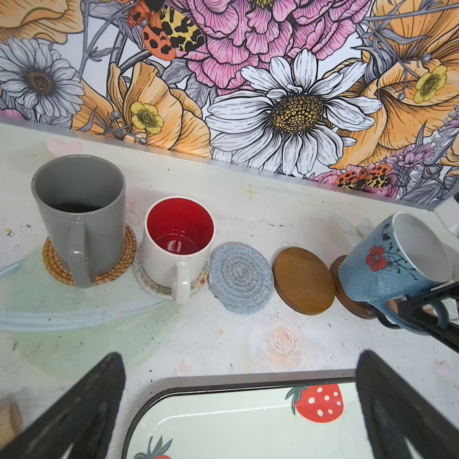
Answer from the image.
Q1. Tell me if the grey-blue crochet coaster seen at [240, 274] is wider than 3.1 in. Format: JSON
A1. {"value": true}

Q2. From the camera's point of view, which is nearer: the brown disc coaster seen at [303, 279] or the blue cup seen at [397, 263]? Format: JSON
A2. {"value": "blue cup"}

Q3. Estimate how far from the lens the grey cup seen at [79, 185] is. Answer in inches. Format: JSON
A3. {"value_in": 11.6}

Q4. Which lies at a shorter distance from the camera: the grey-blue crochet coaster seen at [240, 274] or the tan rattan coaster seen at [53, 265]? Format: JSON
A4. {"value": "tan rattan coaster"}

